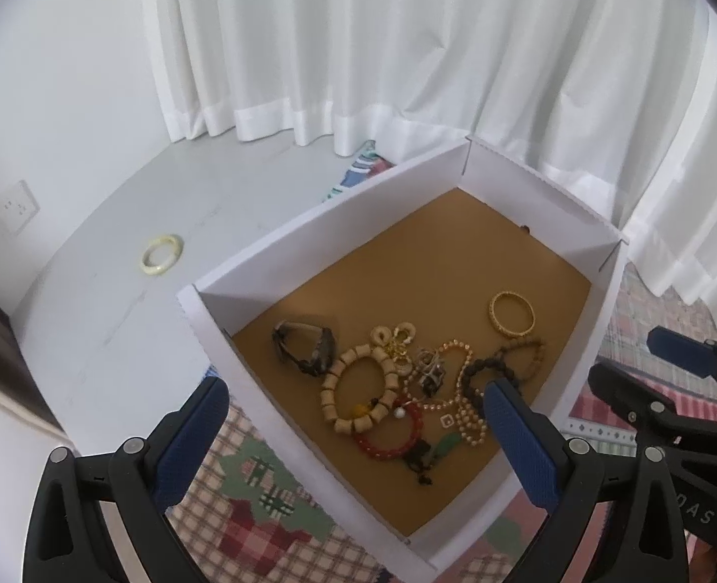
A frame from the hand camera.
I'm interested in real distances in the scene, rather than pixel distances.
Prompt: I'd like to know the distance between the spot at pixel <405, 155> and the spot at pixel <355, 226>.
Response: 23.7 cm

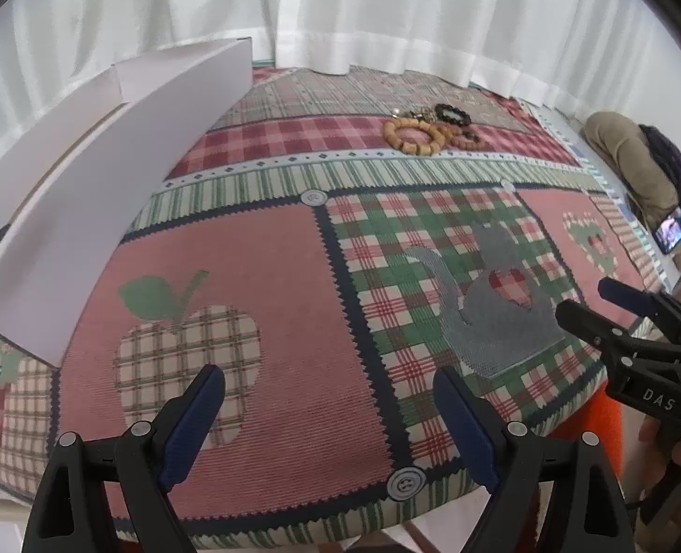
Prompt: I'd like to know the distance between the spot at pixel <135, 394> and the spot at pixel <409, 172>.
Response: 31.8 cm

